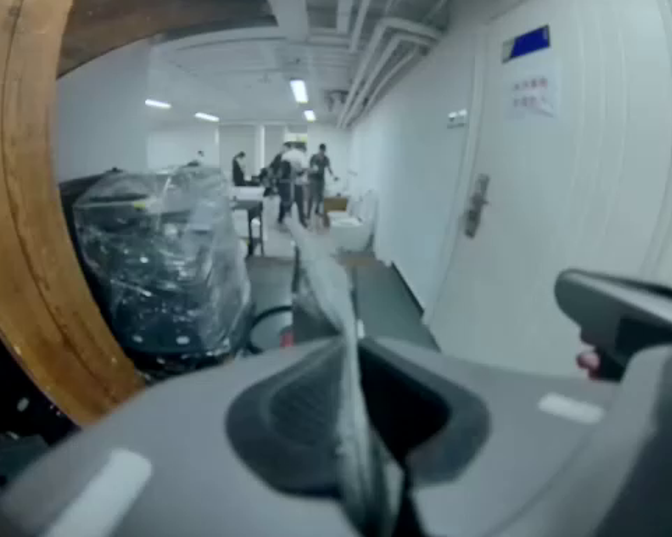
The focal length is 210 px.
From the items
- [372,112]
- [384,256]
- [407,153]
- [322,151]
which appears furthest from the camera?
[322,151]

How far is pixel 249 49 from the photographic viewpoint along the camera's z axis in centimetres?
167.0

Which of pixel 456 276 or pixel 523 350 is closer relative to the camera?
pixel 523 350

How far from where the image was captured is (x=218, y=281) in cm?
88.3

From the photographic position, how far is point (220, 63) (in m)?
1.931

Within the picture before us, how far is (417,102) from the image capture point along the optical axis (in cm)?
151.6

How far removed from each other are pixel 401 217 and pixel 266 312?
5.125 feet

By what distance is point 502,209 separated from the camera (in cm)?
75.6

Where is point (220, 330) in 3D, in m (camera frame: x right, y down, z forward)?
(-0.532, 0.297, 0.913)

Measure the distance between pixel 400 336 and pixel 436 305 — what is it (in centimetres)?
33.9

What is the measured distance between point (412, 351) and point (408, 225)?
1.970 metres

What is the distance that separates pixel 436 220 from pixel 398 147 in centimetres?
122.9

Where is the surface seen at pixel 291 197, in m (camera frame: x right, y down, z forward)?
(-0.793, -1.217, 3.503)

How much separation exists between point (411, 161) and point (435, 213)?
0.711 m

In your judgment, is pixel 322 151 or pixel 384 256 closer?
pixel 384 256

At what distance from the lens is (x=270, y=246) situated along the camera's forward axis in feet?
9.969

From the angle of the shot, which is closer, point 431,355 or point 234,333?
point 431,355

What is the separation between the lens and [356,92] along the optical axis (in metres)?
2.741

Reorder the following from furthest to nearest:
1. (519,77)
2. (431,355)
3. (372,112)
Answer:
(372,112) > (519,77) > (431,355)

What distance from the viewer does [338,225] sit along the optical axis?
3.159 metres

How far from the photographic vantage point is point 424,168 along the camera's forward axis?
1.526 metres

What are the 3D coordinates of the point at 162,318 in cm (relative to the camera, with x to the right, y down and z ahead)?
(-70.0, 22.1, 73.2)

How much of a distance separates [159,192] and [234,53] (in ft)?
9.289
